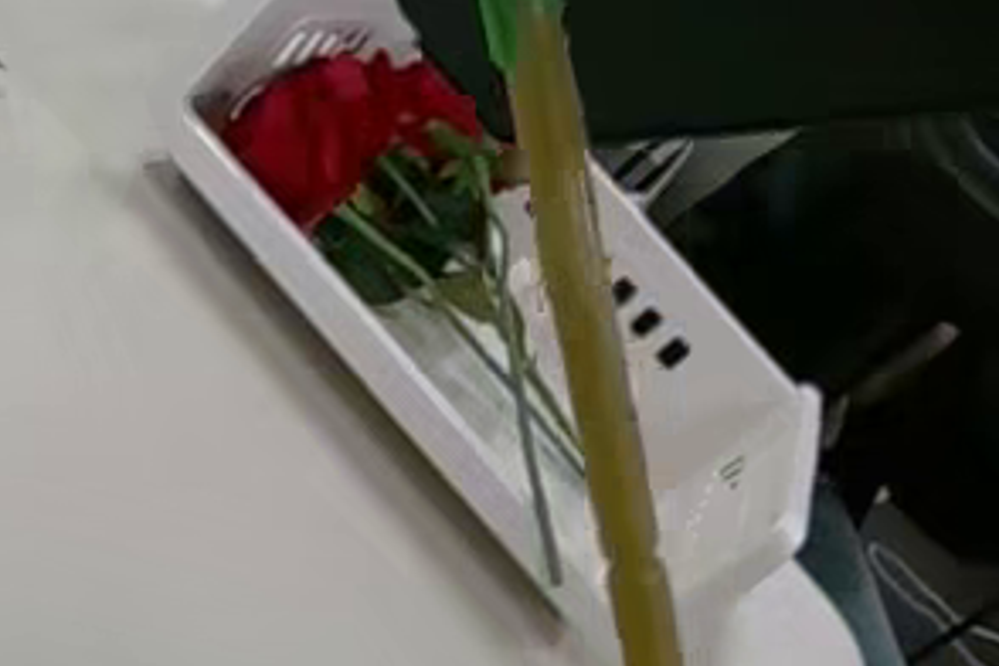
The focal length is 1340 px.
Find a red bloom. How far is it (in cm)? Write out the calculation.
Position in the image: (310, 141)
Opposite edges: (314, 61), (371, 165)
Size in the image = √((371 − 314)² + (165 − 61)²) = 119 px
Actual size ≈ 6.2 cm
Depth = focal length × actual size ÷ size in the image = 1340 × 6.2 ÷ 119 = 69.8 cm
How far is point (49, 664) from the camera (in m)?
0.398
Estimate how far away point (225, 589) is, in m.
0.480
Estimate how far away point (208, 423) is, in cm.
54.4
